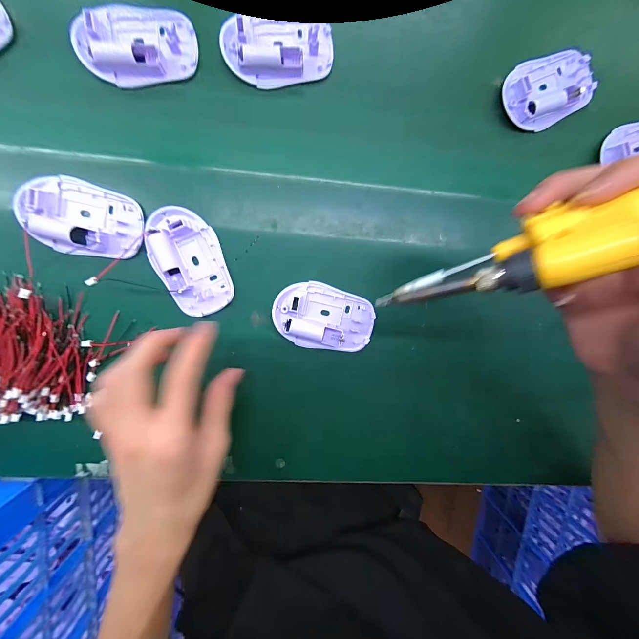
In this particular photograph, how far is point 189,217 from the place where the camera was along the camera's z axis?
0.843 ft

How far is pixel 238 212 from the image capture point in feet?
0.868

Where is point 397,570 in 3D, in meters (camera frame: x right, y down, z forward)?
(0.078, 0.251, 0.287)

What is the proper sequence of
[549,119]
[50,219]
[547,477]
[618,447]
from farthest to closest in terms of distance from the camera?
[547,477], [549,119], [50,219], [618,447]

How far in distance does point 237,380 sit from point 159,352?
0.067 meters

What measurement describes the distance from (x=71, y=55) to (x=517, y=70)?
39.8 cm

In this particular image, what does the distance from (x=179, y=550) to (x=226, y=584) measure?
122mm

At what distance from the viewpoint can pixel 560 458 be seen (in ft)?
1.016

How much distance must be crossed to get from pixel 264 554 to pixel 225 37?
0.494 meters

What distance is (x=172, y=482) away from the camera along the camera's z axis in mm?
198

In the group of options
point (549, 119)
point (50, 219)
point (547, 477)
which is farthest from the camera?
point (547, 477)

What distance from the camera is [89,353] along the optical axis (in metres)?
0.266

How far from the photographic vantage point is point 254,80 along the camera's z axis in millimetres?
257

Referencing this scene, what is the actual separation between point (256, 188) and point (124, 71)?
14.2 cm

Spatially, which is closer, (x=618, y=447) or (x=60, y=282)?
(x=618, y=447)

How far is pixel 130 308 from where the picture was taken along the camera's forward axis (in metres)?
0.267

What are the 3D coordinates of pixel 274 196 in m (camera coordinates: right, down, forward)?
(-0.042, -0.115, 0.267)

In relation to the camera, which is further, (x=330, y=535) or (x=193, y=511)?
(x=330, y=535)

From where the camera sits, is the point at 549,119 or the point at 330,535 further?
the point at 330,535

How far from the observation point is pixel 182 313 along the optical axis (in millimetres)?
269

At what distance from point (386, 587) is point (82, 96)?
0.535 meters

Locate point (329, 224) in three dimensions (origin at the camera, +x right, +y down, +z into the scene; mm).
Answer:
(10, -90, 273)

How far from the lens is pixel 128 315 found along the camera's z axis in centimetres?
26.8
